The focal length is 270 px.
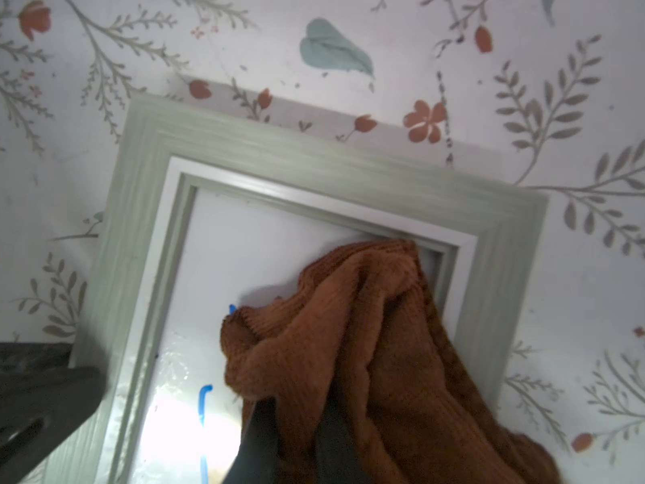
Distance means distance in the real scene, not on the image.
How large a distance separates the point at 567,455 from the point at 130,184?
0.19m

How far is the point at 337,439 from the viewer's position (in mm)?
67

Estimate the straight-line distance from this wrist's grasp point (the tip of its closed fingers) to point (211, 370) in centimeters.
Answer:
4.1

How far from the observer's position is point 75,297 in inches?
4.26

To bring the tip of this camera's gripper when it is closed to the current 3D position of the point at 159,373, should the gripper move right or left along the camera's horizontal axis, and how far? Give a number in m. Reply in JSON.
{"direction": "left", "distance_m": 0.059}

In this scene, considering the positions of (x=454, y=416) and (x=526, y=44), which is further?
(x=526, y=44)

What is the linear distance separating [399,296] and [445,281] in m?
0.02

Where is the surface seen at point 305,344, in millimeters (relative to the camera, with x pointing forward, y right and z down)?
(76, -5, 27)

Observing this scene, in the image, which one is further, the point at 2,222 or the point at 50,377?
the point at 2,222

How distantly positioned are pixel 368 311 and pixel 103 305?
0.314ft

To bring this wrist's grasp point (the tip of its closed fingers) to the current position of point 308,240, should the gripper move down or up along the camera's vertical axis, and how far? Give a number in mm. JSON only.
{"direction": "up", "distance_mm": 50}

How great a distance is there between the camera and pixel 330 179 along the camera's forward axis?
0.10 metres

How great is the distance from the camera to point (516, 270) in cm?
10.0

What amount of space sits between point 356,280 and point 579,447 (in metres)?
0.11

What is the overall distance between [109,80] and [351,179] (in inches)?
4.42

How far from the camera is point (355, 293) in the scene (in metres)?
0.09

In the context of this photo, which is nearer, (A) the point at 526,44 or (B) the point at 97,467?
(B) the point at 97,467

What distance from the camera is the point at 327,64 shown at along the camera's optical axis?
0.11 metres

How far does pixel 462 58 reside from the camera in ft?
0.37

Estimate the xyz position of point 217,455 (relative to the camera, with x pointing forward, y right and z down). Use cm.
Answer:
(11.2, -4.5, 8.4)

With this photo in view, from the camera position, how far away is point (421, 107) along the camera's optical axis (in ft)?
0.37

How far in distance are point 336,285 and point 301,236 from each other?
29 mm

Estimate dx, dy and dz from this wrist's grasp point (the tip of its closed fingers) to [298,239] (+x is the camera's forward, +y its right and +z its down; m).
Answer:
(0.016, -0.001, -0.050)

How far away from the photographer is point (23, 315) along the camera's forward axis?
0.11 m

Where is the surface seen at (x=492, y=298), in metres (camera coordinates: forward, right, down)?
(0.101, 0.058, 0.018)
